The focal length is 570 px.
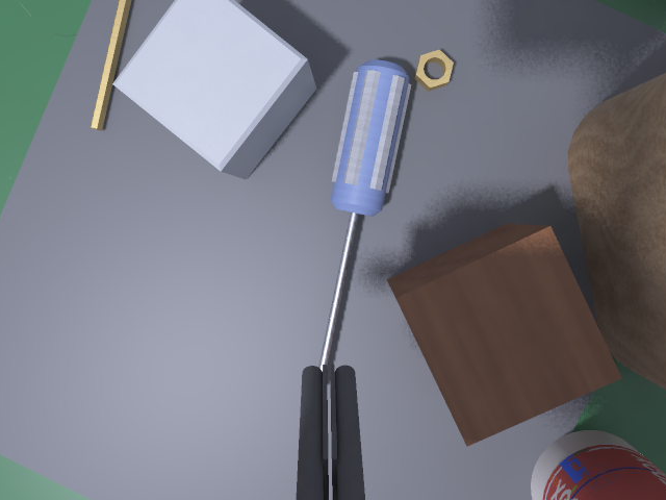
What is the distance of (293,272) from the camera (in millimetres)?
235

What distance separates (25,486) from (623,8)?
31.4 cm

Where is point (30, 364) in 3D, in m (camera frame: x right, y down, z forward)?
(-0.128, 0.048, 0.242)

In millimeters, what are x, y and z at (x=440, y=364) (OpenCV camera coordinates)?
(34, 36, 182)

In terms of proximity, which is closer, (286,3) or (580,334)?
(580,334)

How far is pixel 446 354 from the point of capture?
18.2cm

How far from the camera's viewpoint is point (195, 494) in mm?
242

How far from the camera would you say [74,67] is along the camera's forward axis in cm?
23.3

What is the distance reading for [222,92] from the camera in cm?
18.6

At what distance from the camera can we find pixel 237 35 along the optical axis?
0.18 metres

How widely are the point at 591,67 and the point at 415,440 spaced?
0.537 feet

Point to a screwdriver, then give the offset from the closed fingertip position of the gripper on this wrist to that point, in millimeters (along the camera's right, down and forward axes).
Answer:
(365, 156), offset (13, -68, 75)

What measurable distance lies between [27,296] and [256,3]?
15.4 centimetres

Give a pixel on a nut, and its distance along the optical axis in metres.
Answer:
(439,59), 0.222 metres

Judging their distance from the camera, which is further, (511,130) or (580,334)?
(511,130)

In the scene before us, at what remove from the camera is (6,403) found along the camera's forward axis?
0.24 m

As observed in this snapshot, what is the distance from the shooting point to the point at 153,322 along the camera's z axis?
238mm

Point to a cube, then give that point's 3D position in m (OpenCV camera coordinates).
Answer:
(504,328), at (0.053, 0.025, 0.180)

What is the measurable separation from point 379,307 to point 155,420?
106mm
